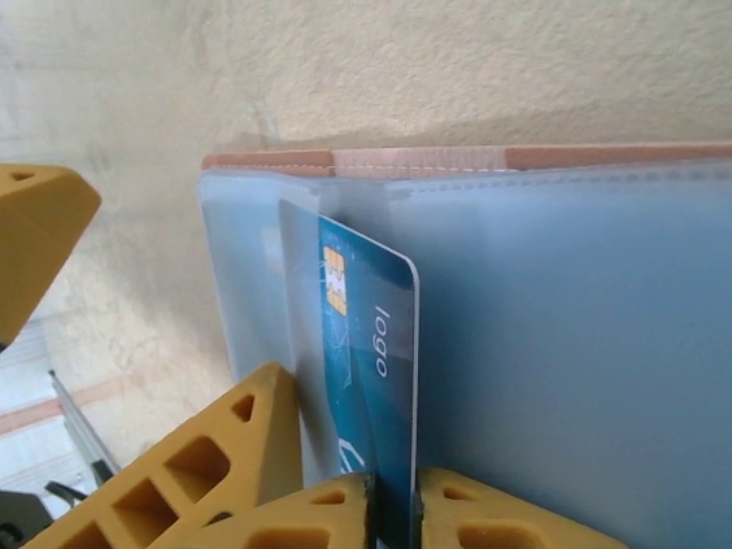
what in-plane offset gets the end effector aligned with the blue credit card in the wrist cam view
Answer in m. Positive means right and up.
(-0.005, 0.040)
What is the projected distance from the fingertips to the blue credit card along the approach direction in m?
0.005
